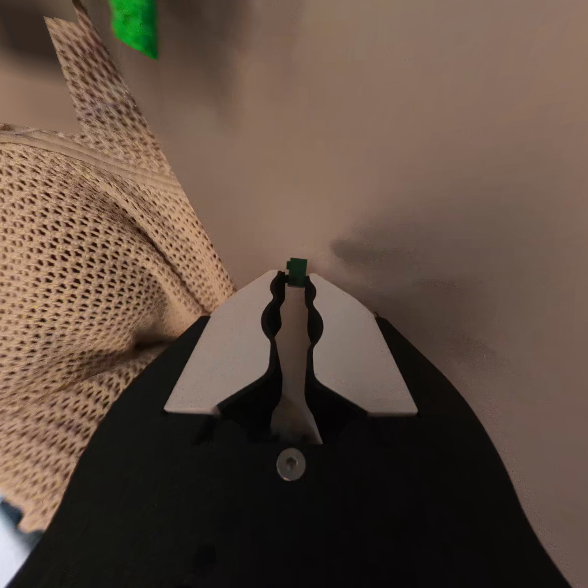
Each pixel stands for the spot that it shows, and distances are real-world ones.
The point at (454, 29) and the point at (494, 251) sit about 8 centimeters from each other.
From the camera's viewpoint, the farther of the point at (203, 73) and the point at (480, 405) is the point at (203, 73).
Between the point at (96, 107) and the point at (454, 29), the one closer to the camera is the point at (454, 29).
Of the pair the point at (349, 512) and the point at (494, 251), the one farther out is the point at (494, 251).
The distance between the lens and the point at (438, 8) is 8 centimeters.
